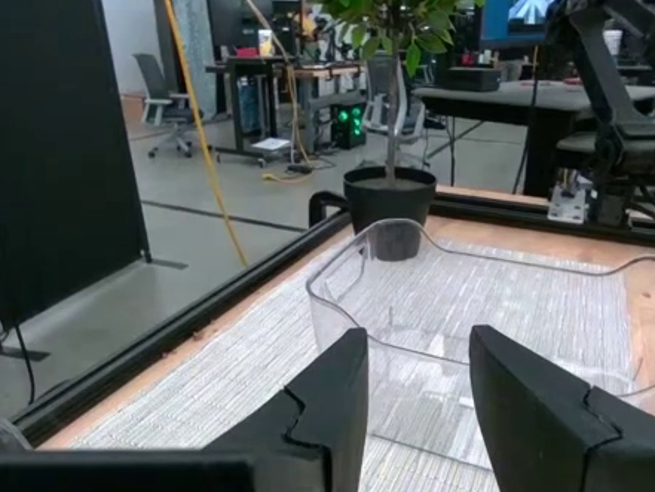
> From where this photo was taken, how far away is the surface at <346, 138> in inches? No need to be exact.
approximately 198in
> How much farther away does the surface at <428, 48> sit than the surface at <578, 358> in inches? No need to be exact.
approximately 5in
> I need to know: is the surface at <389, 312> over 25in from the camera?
nope
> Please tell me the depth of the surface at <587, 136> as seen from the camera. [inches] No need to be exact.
approximately 39in
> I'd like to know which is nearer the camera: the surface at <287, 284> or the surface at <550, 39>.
the surface at <287, 284>
